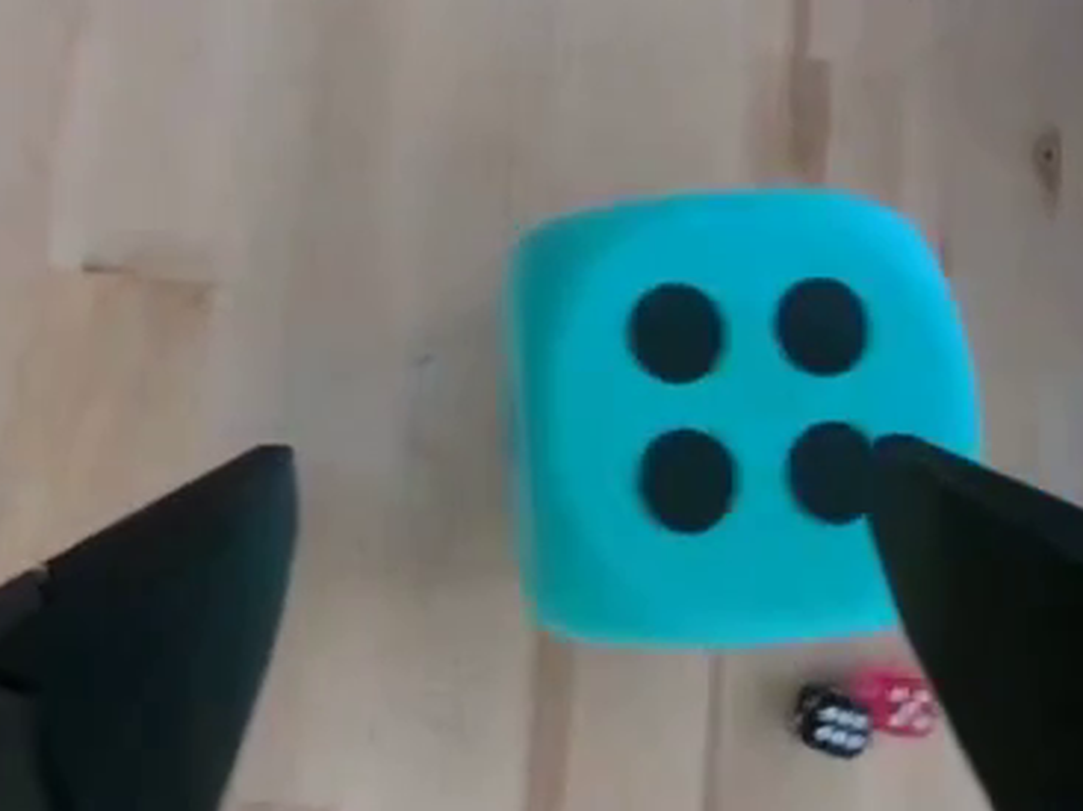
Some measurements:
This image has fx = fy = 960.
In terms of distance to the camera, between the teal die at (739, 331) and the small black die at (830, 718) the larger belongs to the small black die.
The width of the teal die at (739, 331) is 80 mm.
